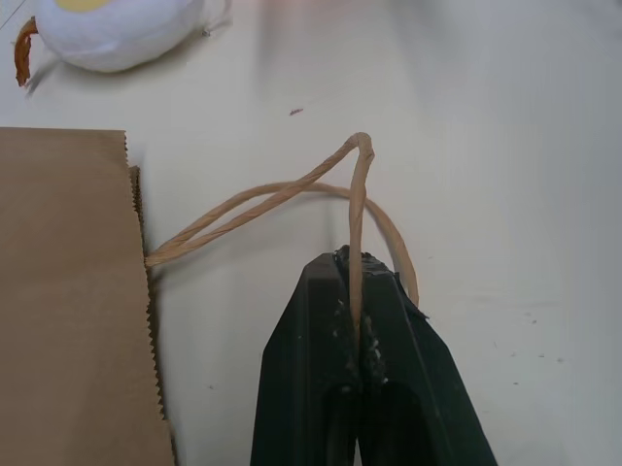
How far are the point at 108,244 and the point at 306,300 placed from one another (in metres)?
0.067

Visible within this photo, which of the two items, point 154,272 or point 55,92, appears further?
point 55,92

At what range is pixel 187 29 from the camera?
18.9 cm

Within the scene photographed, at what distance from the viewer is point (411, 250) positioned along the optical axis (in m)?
0.111

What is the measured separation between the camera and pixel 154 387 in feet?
0.300

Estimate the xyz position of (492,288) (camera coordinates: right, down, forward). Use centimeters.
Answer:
(4.9, 1.5, 10.4)

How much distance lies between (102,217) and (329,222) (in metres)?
0.067

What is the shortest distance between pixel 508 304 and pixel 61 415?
112 millimetres

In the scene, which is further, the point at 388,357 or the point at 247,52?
the point at 247,52

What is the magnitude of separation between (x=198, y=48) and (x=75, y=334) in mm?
158

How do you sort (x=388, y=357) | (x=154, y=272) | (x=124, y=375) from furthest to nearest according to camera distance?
(x=154, y=272) > (x=124, y=375) > (x=388, y=357)

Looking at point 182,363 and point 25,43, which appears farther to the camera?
point 25,43

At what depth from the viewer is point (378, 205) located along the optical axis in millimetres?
119

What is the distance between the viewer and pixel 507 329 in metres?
0.099

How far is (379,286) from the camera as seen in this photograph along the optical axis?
2.89 inches

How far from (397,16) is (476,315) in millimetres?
148

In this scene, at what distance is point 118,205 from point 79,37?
0.117 metres

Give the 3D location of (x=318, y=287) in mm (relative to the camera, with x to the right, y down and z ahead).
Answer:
(1, 10, 74)

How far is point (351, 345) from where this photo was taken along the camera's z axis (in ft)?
0.206

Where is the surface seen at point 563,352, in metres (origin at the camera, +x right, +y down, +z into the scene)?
(0.063, 0.030, 0.095)

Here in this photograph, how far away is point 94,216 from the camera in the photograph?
0.110 meters

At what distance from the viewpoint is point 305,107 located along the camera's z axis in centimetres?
15.8

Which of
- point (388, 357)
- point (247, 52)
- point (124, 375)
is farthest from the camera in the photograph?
point (247, 52)
